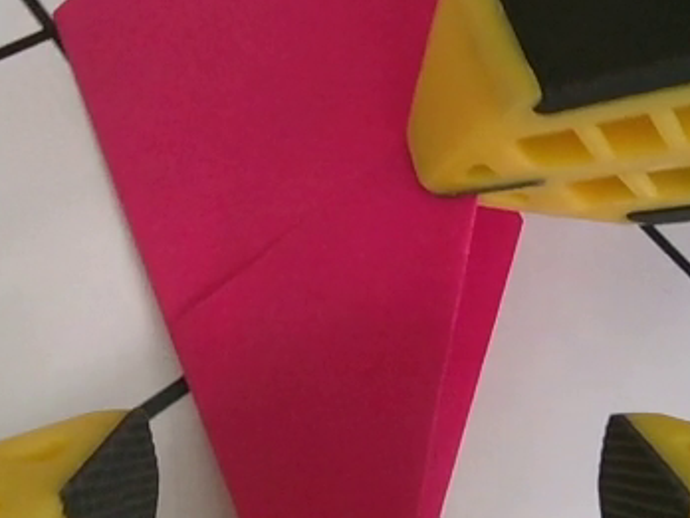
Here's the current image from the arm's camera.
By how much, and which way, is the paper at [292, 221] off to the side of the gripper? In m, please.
left by 0.017 m
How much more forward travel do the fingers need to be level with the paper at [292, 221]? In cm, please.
7.0 cm
